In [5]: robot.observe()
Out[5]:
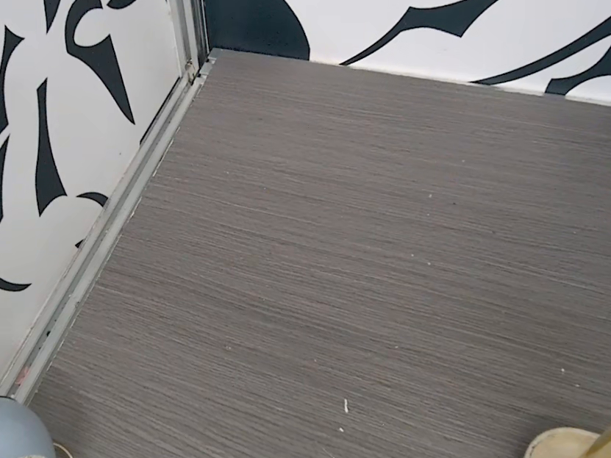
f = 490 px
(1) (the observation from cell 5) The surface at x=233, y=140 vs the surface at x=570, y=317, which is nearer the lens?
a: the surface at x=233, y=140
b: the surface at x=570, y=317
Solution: b
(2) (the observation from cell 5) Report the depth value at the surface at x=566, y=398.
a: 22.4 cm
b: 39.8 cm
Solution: b
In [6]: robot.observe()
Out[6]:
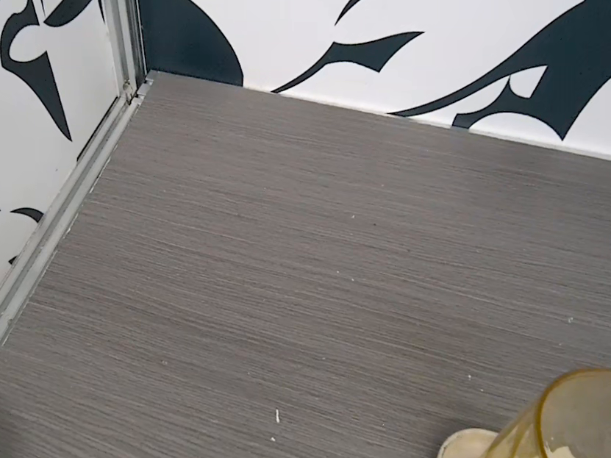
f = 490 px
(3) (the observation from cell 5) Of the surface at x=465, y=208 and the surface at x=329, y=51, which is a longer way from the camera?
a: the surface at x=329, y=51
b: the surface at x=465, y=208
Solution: a
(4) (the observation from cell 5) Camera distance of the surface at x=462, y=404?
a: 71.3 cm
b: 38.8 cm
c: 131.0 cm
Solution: b
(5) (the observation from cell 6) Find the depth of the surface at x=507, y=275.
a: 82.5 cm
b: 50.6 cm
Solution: b
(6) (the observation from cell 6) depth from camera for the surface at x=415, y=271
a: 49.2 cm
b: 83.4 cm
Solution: a
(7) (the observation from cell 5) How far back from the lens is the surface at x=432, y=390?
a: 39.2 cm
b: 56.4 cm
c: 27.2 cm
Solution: a
